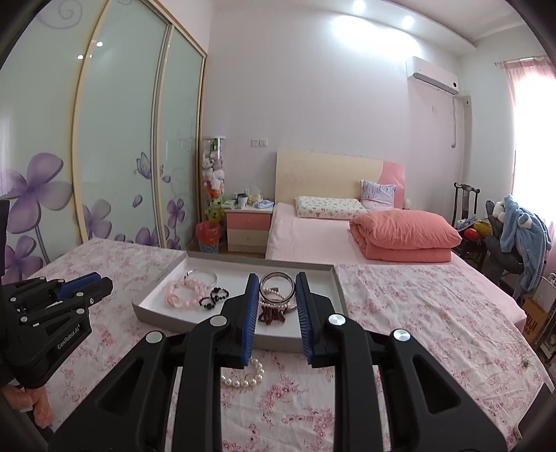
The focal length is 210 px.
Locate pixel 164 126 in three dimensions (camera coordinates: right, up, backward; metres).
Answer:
(-0.936, 0.820, -1.459)

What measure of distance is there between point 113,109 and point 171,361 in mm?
1438

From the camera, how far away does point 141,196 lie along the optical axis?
1324 mm

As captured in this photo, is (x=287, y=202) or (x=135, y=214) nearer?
(x=135, y=214)

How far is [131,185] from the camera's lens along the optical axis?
119.3 cm

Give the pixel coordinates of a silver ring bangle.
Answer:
(277, 286)

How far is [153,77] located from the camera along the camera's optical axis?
3.727 ft

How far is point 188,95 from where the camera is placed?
5.720 feet

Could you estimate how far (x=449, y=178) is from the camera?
215.8 cm

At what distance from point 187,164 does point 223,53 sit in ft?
4.708

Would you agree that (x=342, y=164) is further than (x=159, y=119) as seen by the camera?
Yes

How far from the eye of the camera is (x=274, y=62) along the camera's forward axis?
6.206 ft

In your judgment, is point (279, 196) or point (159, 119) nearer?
point (159, 119)

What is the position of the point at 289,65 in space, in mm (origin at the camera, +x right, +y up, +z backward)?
(132, 1775, -1895)

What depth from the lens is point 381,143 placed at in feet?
6.918

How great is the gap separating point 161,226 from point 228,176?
997mm

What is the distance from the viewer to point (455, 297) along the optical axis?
33.4 centimetres

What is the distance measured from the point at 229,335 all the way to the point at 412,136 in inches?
110.20
